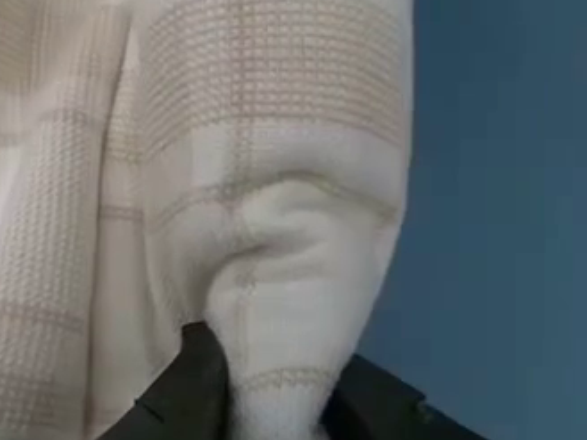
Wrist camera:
**Question:** Please identify which of the spot at <400, 351> and the spot at <320, 109> is nearest the camera.
**Answer:** spot at <320, 109>

**Question:** Need depth of the towel seen at <273, 298> from the camera. (Unit: centimeters)
**Answer:** 8.5

**Question:** Is the spot at <439, 284> in excess of 20cm from the lens?
**Answer:** No

**Question:** Which is closest to the camera between the spot at <29, 303> and the spot at <575, 170>?
**Answer:** spot at <29, 303>

**Question:** Please determine whether the spot at <400, 373> is closer to the camera than the spot at <473, 89>.
**Answer:** Yes

